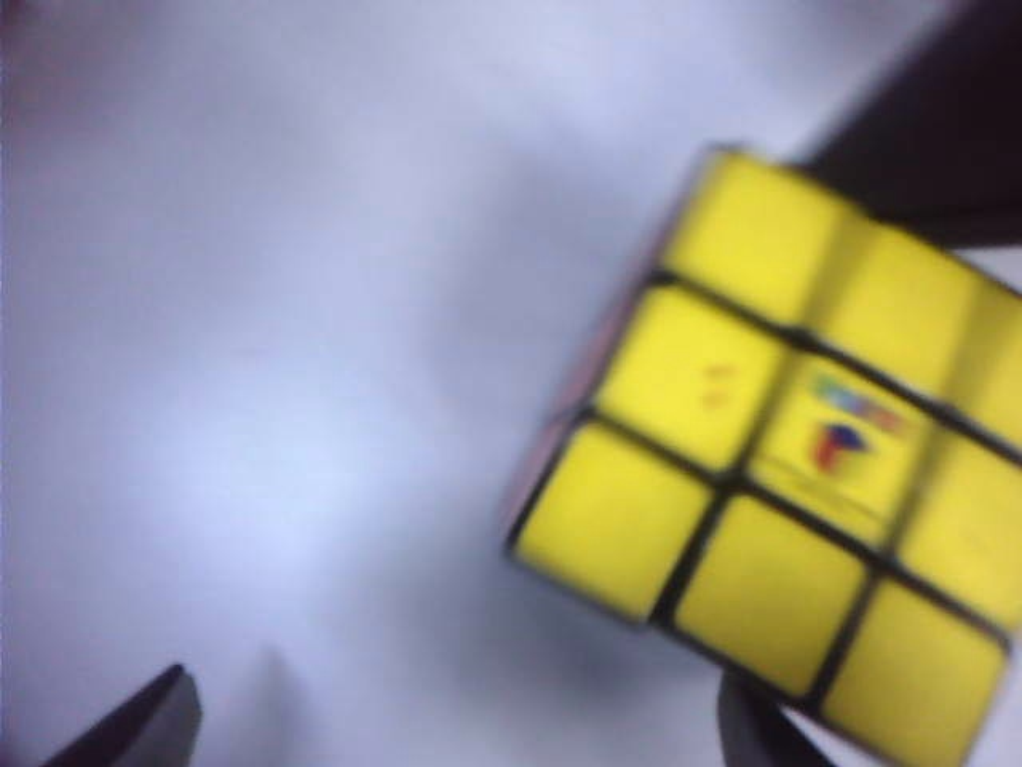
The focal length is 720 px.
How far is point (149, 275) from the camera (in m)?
0.136
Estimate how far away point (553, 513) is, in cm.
8.0
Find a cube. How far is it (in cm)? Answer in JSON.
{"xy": [772, 472], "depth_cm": 8.2}
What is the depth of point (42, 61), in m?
0.143
